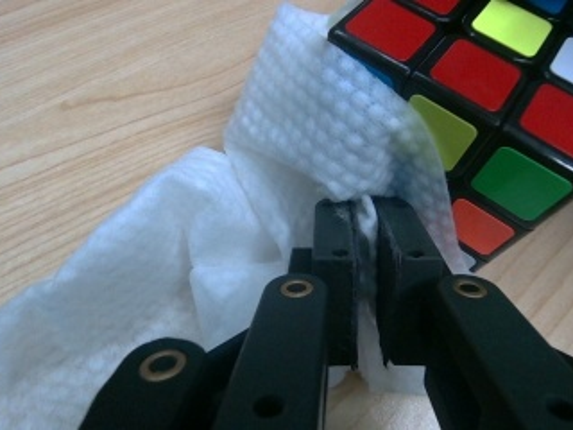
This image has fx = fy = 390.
Between the cube at (x=500, y=99) and the wipe at (x=303, y=135), what's the distance?
About 4.3 centimetres, straight-line.
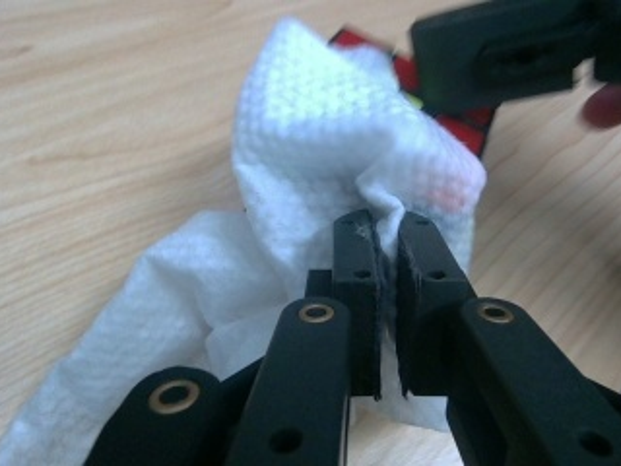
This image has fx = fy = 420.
Between the cube at (x=466, y=125) and the surface at (x=57, y=373), what's the distance?
About 12.8 centimetres, straight-line.
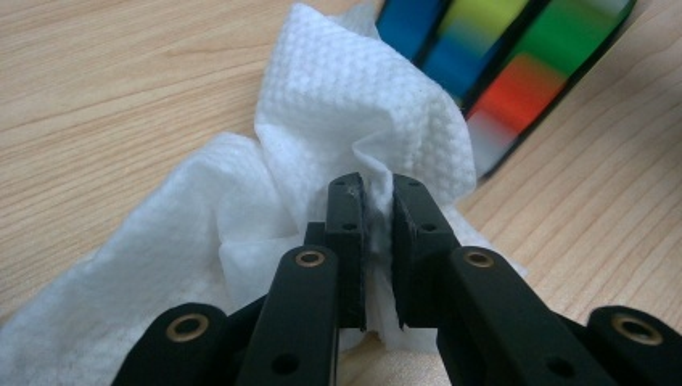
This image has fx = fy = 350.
Between the cube at (x=513, y=55) and the wipe at (x=346, y=103), what's the distance?
About 6.0 centimetres, straight-line.
